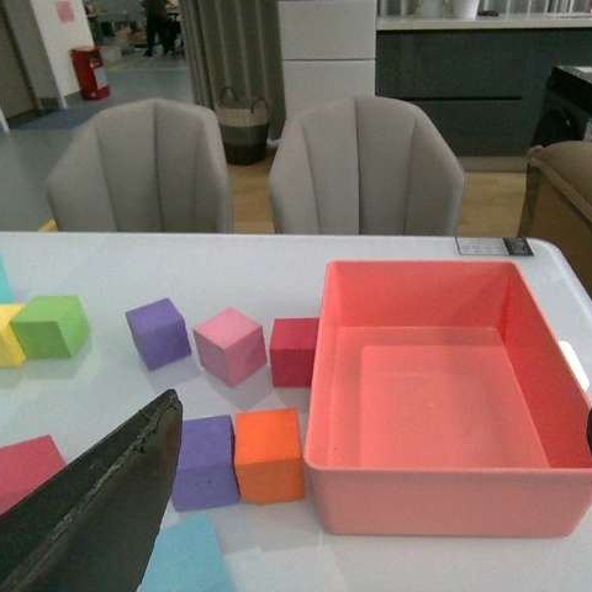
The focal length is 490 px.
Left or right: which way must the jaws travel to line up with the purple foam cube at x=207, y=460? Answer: Pretty sure it's left.
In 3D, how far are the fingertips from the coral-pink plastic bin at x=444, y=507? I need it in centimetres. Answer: That's about 34.3 cm.
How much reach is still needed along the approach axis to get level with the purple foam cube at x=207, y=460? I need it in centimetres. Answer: About 22.4 cm along the axis.
